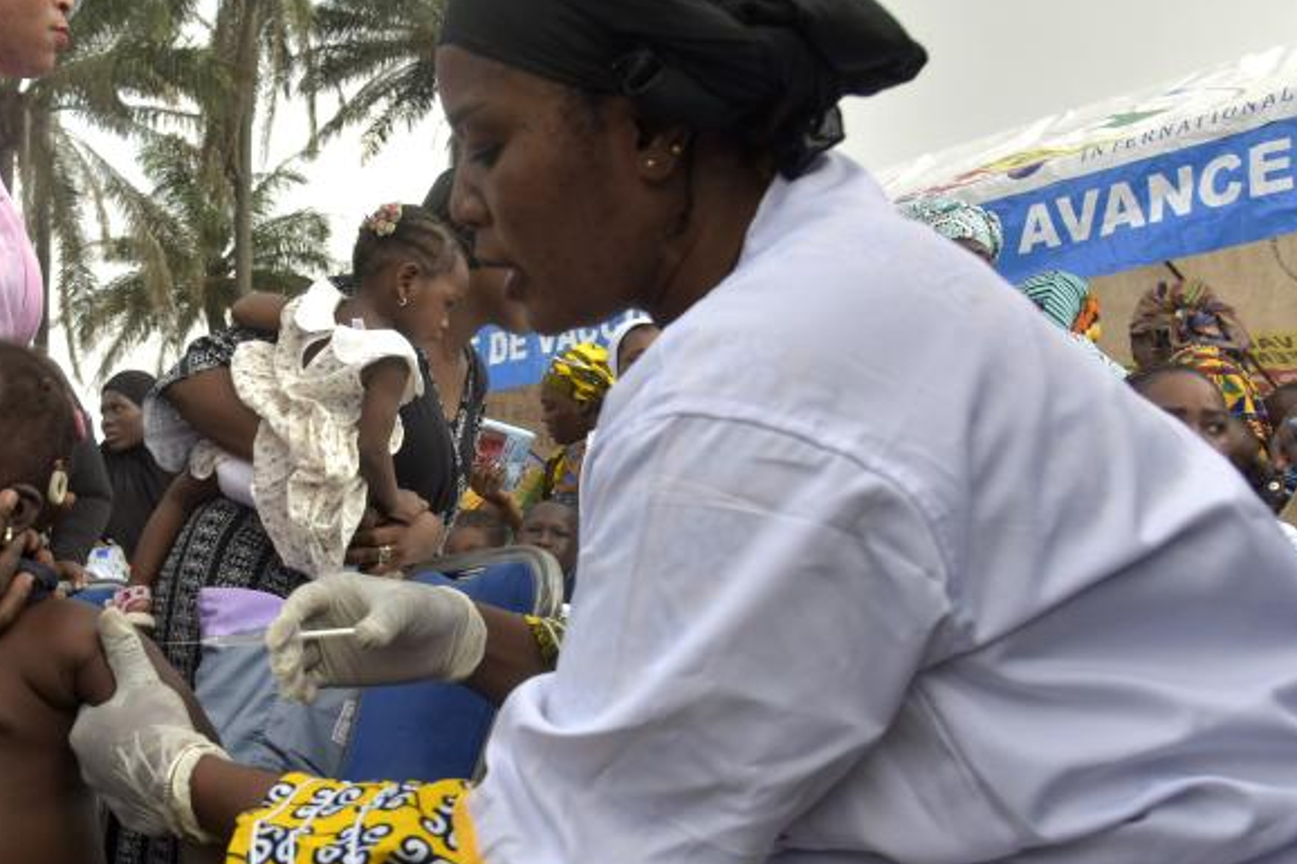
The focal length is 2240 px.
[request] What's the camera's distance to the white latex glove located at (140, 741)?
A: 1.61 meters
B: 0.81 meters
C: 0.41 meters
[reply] A: 1.61 meters
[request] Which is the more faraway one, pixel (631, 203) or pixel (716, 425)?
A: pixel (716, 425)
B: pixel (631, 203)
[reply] B: pixel (631, 203)
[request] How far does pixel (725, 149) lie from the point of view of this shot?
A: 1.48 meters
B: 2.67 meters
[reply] A: 1.48 meters
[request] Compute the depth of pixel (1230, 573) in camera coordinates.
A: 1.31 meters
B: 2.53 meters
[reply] A: 1.31 meters
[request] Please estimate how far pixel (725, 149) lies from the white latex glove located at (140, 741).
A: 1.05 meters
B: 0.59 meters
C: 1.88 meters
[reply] B: 0.59 meters
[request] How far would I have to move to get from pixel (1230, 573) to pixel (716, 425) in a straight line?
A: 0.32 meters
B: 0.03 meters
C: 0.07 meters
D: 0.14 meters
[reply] A: 0.32 meters
